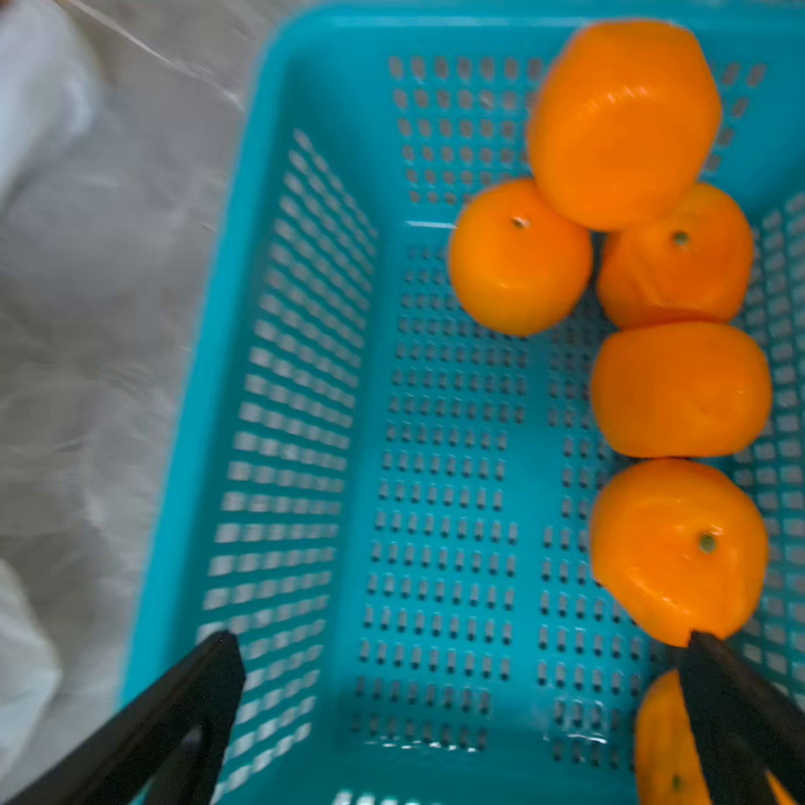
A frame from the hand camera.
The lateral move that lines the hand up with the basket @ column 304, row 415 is 73 mm to the left.
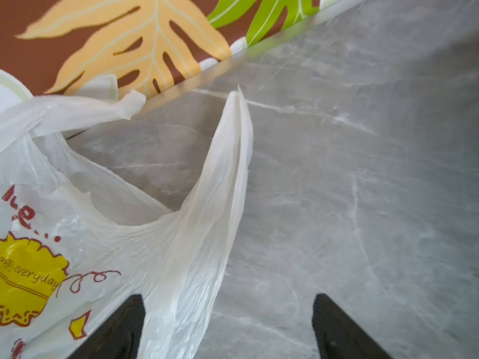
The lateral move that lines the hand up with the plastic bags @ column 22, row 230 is 210 mm to the left.
